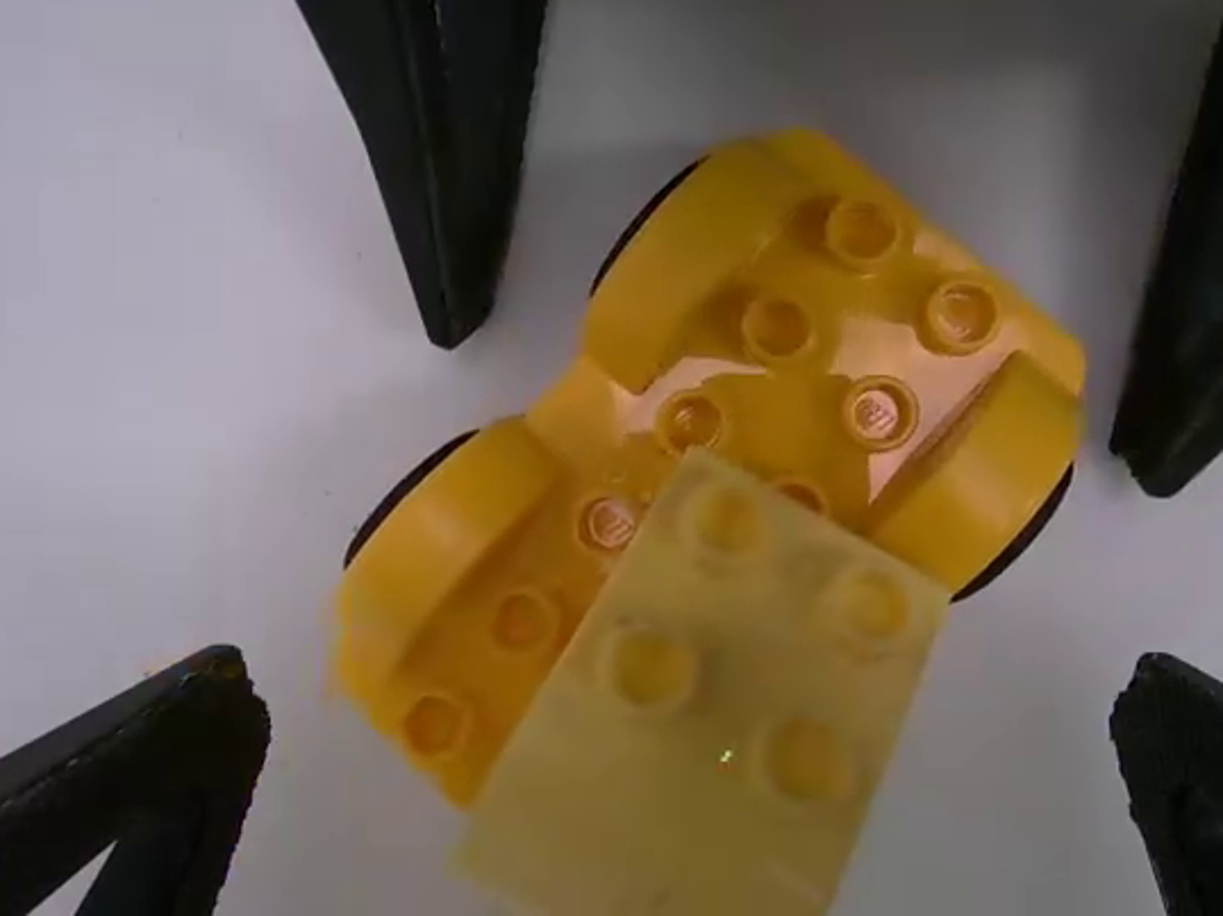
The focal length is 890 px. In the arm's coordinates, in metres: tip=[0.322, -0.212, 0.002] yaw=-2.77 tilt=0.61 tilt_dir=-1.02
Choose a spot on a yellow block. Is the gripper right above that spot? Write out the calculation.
Yellow block: at (694, 762)
Spot straight below the gripper: (685, 701)
Error right in the image ≈ 0.001 m
Error up in the image ≈ -0.005 m
Image right, in the arm's axes = (cos(yaw), sin(yaw)) = (cos(-2.77), sin(-2.77)) = (-0.932, -0.363)
Image up, in the arm's axes = (-sin(yaw), cos(yaw)) = (0.363, -0.932)
Move = error right × image right + error up × image up = 0.001 × (-0.932, -0.363) + (-0.005) × (0.363, -0.932) = (-0.003, 0.004) m
Goal = tip + move = (0.322, -0.212) + (-0.003, 0.004) = (0.319, -0.208) m
Length of the move = √((-0.003)² + 0.004²) = 0.005 m
Lined up (within 0.02 m)? 0.005 < 0.02, so yes
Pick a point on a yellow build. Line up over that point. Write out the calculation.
Yellow build: at (785, 323)
Spot straight below the gripper: (685, 701)
Error right in the image ≈ 0.010 m
Error up in the image ≈ 0.043 m
Image right, in the arm's axes = (cos(yaw), sin(yaw)) = (cos(-2.77), sin(-2.77)) = (-0.932, -0.363)
Image up, in the arm's axes = (-sin(yaw), cos(yaw)) = (0.363, -0.932)
Move = error right × image right + error up × image up = 0.010 × (-0.932, -0.363) + 0.043 × (0.363, -0.932) = (0.006, -0.044) m
Goal = tip + move = (0.322, -0.212) + (0.006, -0.044) = (0.328, -0.256) m
Length of the move = √(0.006² + (-0.044)²) = 0.044 m
Lined up to begin with (within 0.02 m)? 0.044 ≥ 0.02, so no
